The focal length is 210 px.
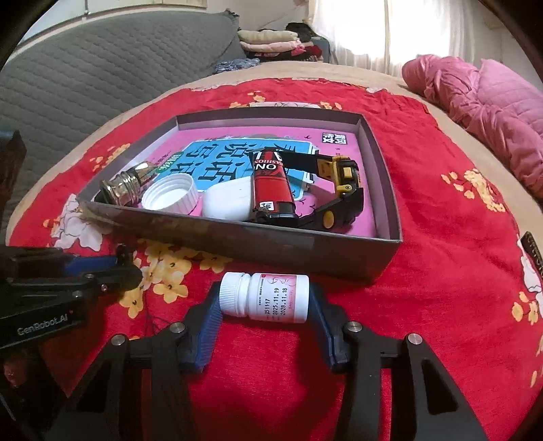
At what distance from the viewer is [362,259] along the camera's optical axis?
0.348 feet

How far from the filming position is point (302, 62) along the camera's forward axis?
117.3 cm

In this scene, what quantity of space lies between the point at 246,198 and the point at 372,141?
0.15 metres

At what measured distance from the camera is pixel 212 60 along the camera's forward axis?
1.01 m

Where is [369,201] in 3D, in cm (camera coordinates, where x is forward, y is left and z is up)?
(15.4, -8.2, 2.5)

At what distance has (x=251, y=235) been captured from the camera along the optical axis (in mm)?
114

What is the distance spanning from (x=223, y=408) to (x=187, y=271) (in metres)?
0.09

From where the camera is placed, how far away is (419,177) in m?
0.18

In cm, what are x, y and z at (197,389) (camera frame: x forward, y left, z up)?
(8.3, 3.7, -8.2)

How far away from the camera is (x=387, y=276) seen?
0.12m

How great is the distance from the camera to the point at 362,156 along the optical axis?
202 millimetres

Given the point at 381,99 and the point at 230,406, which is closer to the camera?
the point at 230,406

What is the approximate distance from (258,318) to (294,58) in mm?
1963

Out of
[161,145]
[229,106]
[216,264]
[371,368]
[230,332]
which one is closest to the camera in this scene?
[371,368]

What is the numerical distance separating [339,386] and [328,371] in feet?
0.04

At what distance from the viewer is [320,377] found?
0.283 feet

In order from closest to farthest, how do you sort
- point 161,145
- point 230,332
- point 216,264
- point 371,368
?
point 371,368
point 230,332
point 216,264
point 161,145

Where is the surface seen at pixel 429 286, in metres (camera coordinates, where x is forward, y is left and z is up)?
(0.104, -0.106, -0.036)

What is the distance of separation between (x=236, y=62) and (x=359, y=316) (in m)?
1.58

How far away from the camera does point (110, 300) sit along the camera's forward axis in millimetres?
121

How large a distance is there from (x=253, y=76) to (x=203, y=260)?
2.827ft

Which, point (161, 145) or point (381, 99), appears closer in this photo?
point (161, 145)

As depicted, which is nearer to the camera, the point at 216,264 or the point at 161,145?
the point at 216,264
